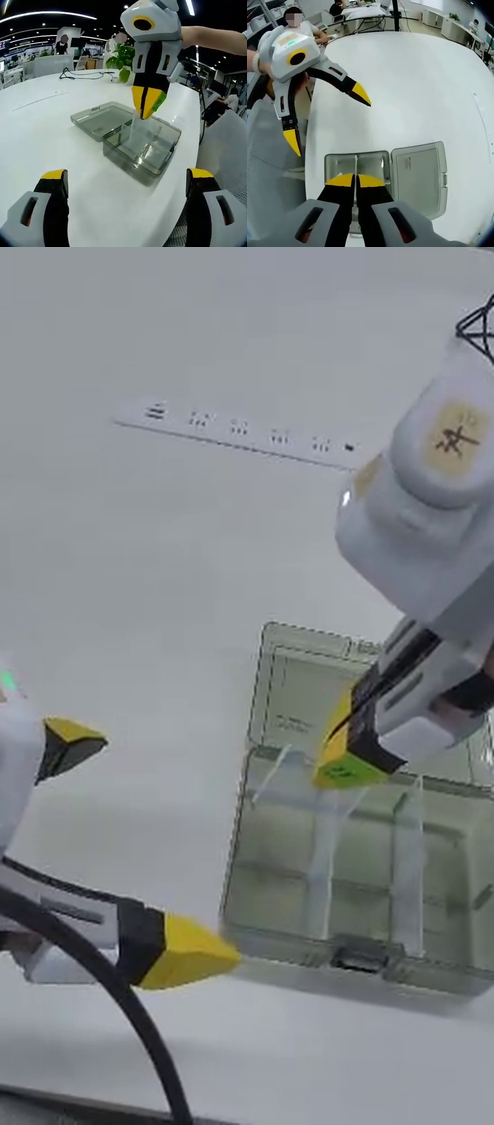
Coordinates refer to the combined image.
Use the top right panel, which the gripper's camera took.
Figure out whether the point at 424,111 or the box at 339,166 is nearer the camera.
The box at 339,166.
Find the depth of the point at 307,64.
13 cm.
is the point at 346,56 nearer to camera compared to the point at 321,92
No.
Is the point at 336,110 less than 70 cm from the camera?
Yes.
